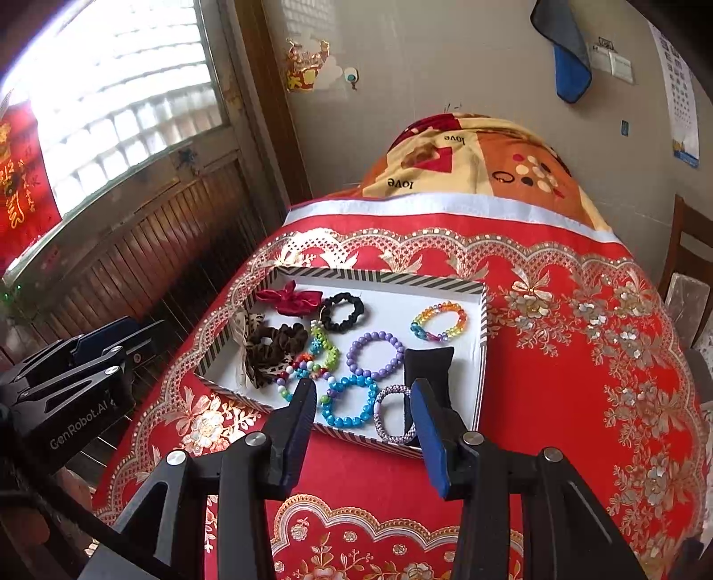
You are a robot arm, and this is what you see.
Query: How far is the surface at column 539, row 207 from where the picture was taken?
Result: 39.6 cm.
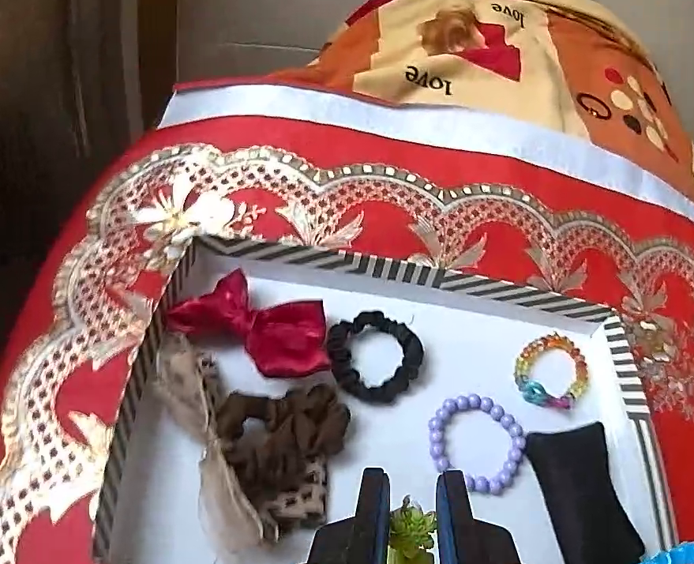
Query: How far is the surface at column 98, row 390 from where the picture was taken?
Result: 28.0 cm.
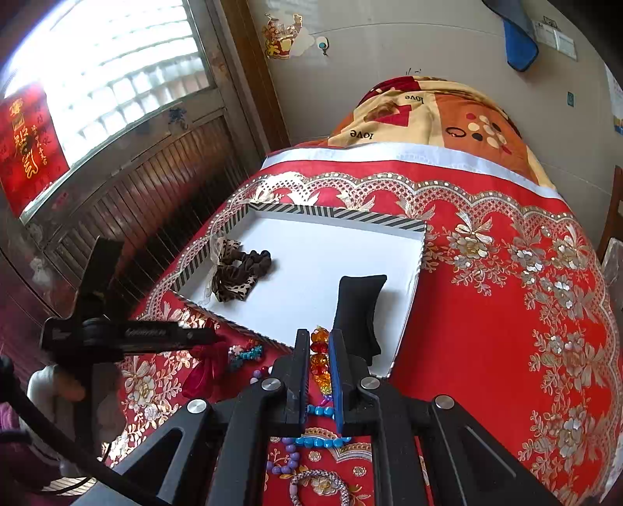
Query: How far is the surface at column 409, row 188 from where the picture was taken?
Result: 37.9 cm.
